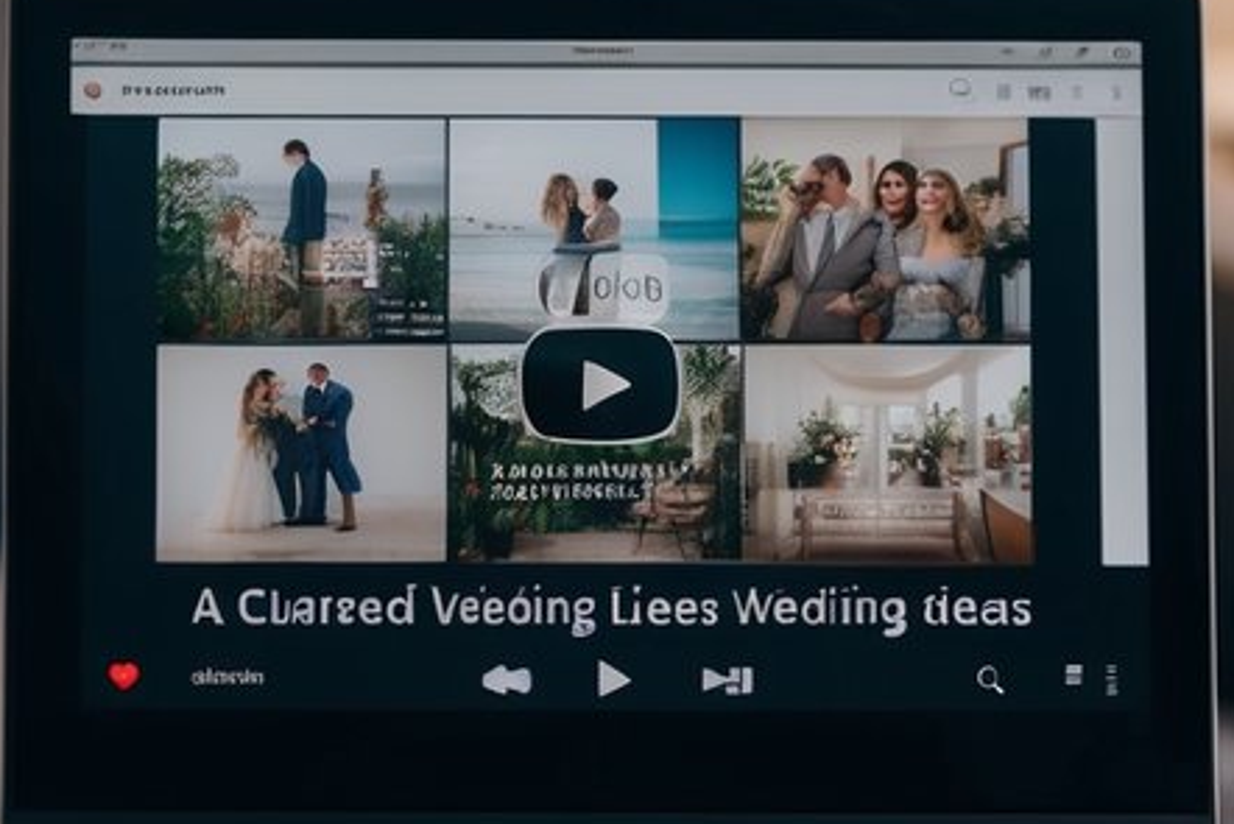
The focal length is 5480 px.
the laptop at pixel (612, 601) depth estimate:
137.0 centimetres
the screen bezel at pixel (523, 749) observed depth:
137.0 centimetres
